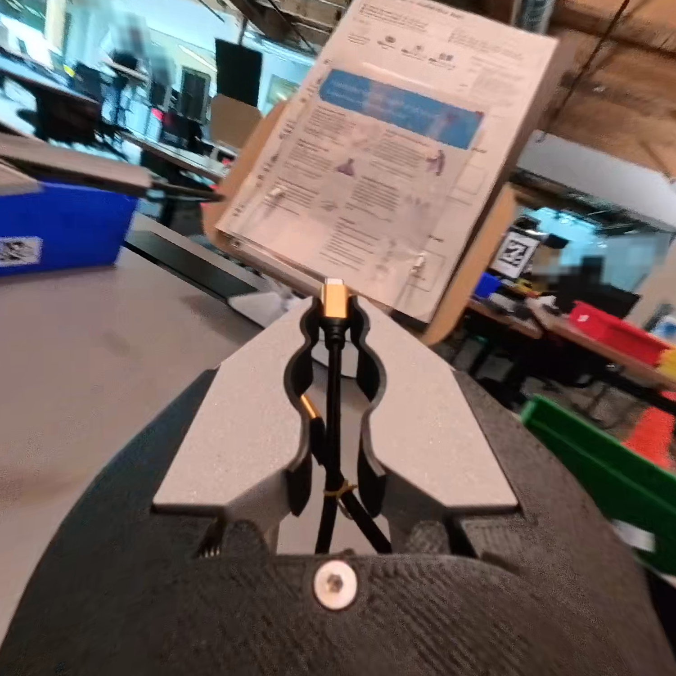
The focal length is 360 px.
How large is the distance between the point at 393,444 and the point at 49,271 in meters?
0.491

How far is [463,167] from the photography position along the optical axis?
43.3 cm

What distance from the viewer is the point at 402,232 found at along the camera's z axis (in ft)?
1.400

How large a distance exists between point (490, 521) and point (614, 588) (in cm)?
1.7

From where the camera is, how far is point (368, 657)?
0.044 m

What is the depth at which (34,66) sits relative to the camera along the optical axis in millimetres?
3895

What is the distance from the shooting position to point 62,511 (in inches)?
7.91

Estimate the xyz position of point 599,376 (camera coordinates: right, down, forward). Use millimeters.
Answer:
(1114, 159, 1555)

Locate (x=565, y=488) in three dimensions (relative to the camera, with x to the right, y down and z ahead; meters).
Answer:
(0.042, 0.027, 0.067)

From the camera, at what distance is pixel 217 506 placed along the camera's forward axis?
0.209ft

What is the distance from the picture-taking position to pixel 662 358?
1.487m

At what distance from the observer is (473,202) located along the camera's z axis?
42.5cm

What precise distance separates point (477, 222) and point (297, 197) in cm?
21.9

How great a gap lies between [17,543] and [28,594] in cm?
18.3

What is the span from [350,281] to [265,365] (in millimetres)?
329

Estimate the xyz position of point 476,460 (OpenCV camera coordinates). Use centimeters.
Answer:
(2.7, 2.4, 7.2)

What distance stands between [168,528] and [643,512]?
433 millimetres

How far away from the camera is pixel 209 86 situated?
2.456 m
